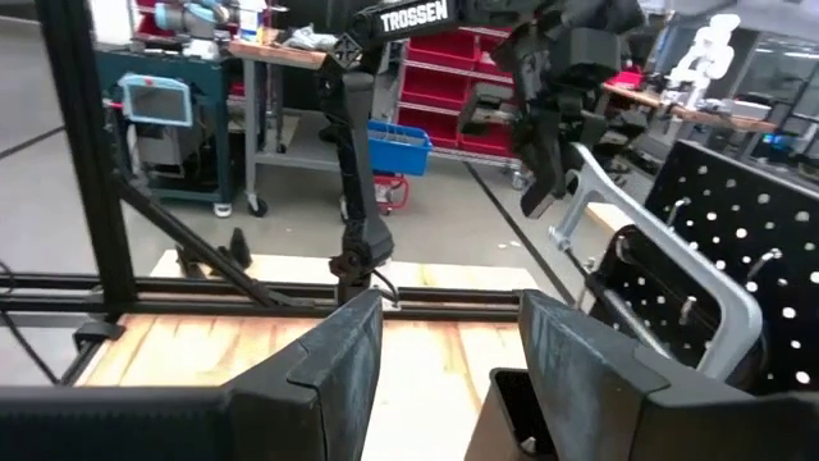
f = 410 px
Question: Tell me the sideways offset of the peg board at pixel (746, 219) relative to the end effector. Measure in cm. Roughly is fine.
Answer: It comes to 22 centimeters right.

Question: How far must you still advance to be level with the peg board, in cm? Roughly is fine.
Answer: Still 17 centimeters.

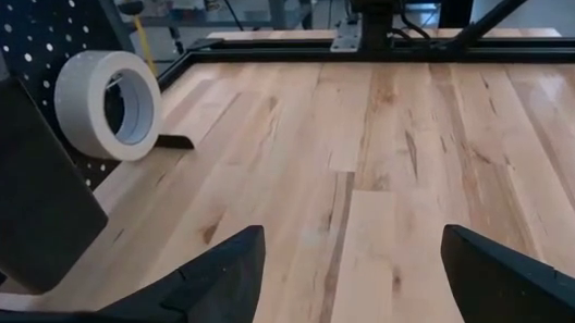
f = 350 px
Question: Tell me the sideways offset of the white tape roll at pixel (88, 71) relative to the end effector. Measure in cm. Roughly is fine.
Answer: It comes to 23 centimeters left.

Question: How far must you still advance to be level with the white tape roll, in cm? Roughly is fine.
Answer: Still 25 centimeters.

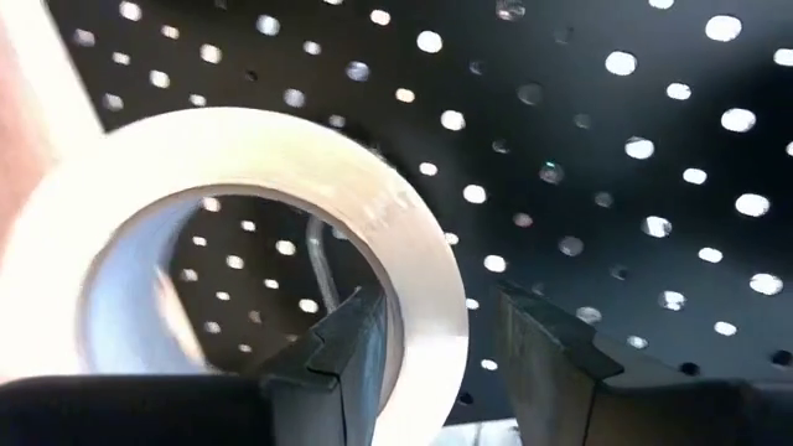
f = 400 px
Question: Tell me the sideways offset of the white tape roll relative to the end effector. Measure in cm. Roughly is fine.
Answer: It comes to 7 centimeters left.

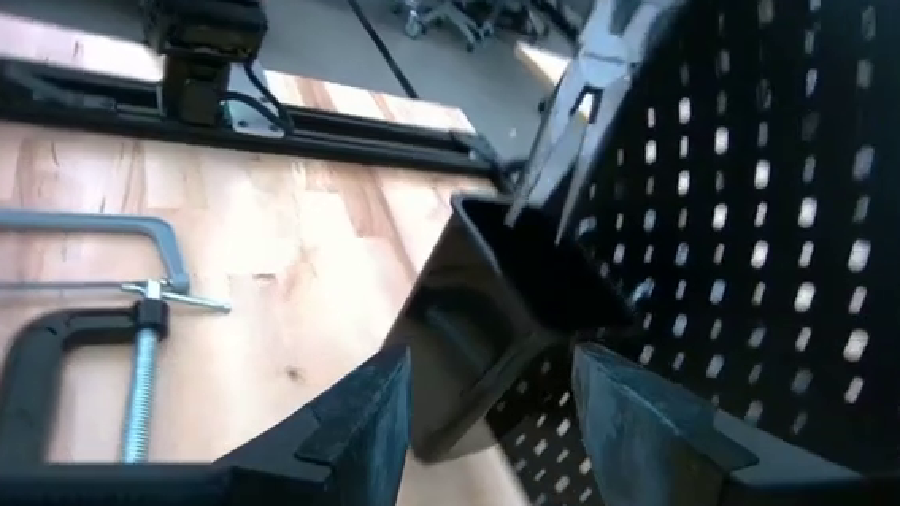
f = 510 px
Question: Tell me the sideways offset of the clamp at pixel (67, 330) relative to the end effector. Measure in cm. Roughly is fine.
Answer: It comes to 24 centimeters left.

